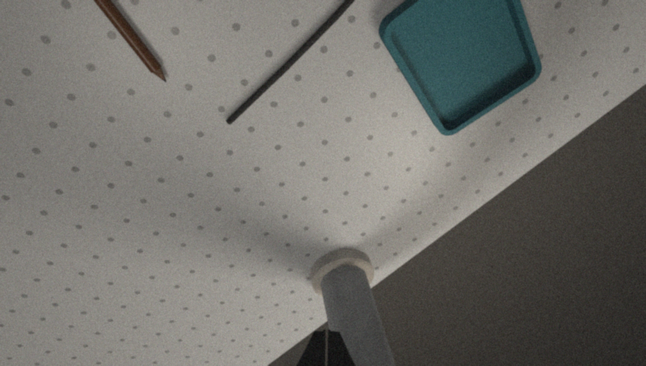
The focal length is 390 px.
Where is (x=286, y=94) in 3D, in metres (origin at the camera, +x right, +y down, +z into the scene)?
(-0.035, -0.086, 0.386)

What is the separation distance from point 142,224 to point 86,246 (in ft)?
0.240

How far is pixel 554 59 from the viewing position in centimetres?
41.5

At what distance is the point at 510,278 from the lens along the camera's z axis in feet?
5.968

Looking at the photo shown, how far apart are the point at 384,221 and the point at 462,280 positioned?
140.0 cm

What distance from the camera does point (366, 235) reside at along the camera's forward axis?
533 mm

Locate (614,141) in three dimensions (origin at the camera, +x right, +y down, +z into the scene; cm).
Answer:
(102.5, -14.6, 138.9)

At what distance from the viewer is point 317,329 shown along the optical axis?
179.7 cm

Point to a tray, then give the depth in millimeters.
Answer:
[462, 56], 390 millimeters

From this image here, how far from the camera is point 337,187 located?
47.1cm

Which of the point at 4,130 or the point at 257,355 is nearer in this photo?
the point at 4,130

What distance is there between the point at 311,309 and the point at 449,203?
267 millimetres

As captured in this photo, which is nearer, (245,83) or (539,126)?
(245,83)

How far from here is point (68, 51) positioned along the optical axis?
32.8 cm

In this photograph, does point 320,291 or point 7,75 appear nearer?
point 7,75

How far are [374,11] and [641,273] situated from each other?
7.752 ft

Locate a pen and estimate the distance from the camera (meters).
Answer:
[130, 36], 0.319 meters

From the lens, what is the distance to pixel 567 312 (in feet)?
6.981

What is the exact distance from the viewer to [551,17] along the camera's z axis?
385 millimetres
